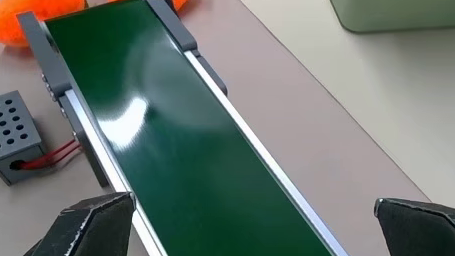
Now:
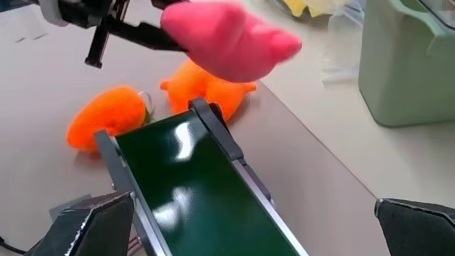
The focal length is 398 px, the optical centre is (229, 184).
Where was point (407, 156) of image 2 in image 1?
[373, 64]
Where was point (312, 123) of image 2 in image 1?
[274, 26]
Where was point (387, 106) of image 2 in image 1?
[356, 7]
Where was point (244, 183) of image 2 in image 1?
[198, 78]
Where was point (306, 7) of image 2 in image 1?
out of view
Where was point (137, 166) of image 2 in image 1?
[73, 56]
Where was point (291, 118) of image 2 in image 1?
[252, 19]
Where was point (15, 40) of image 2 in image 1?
out of view
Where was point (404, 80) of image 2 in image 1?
out of view
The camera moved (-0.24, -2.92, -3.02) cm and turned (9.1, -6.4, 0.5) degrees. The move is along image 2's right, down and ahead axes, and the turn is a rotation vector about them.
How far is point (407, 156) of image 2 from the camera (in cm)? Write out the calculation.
Same point in image 1: (373, 64)
Lens distortion: small
With the camera's turn undone = (373, 64) rotated by (-9.1, 6.4, -0.5) degrees = (419, 125)
Disparity in y = 125 - 156 = -31 px
Pixels from centre = 125 - 184 = -59 px
Depth = (focal length * move down - pixels from centre * move ahead) / disparity = (398 * (-2.92) - (-59) * (-3.02)) / (-31) = (-1162.16 - 178.18) / (-31) = -1340.34 / (-31) = 43.2 cm
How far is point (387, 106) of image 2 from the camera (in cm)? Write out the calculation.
Same point in image 1: (356, 7)
Lens distortion: small
With the camera's turn undone = (356, 7) rotated by (-9.1, 6.4, -0.5) degrees = (397, 71)
Disparity in y = 71 - 106 = -35 px
Pixels from centre = 71 - 184 = -113 px
Depth = (focal length * move down - pixels from centre * move ahead) / disparity = (398 * (-2.92) - (-113) * (-3.02)) / (-35) = (-1162.16 - 341.26) / (-35) = -1503.42 / (-35) = 43.0 cm
